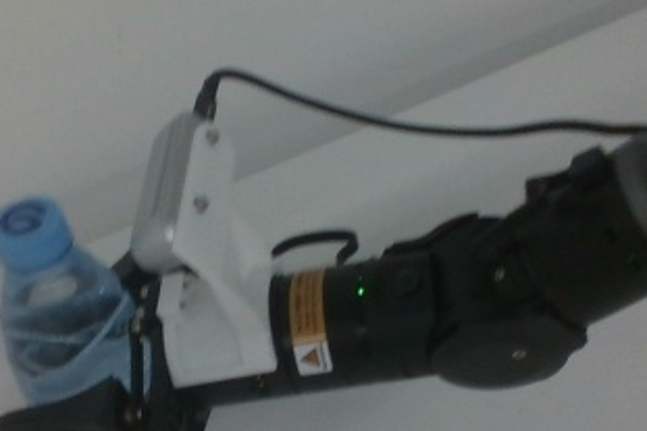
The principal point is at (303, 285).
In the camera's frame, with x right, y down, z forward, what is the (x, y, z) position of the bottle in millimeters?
(-103, 10, 413)
